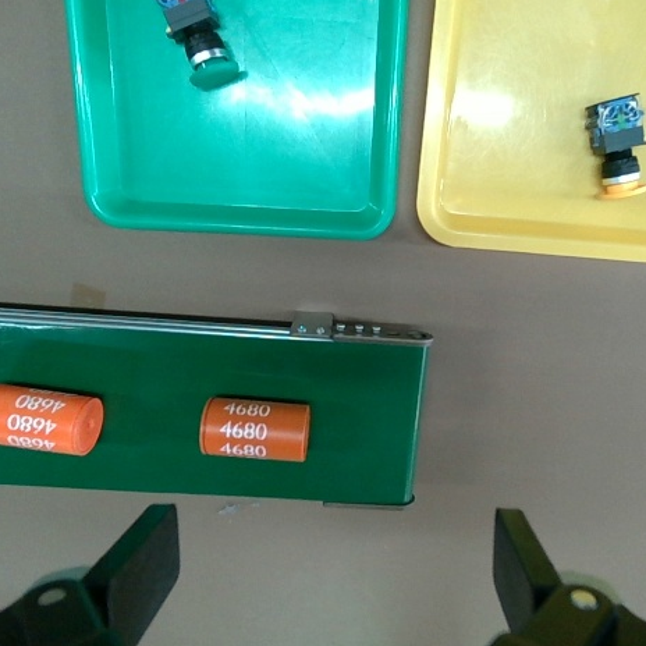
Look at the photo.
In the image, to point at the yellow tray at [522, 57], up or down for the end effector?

up

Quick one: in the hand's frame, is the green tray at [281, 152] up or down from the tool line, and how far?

up 170mm

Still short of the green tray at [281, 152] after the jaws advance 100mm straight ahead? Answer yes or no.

yes

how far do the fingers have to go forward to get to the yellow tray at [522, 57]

298mm

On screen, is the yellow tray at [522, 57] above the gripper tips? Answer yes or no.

yes

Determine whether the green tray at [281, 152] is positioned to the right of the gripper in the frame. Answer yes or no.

no

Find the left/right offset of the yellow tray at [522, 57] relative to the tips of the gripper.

right 132mm

